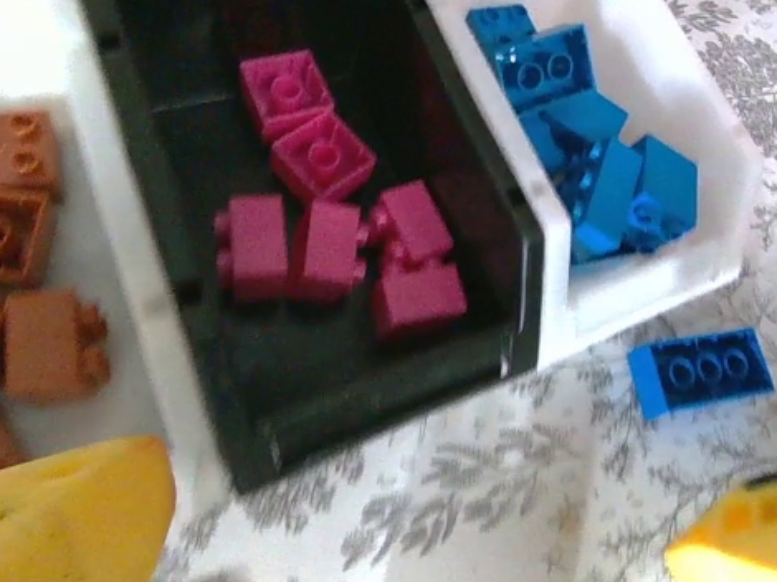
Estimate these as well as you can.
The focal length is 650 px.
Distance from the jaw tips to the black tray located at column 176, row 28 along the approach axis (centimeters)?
around 18.3cm

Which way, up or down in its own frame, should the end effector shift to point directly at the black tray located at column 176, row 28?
up

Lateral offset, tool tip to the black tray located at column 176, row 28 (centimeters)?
left by 11.8cm

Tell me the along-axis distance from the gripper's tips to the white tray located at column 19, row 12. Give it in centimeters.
around 14.8cm

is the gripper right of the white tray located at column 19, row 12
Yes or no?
yes

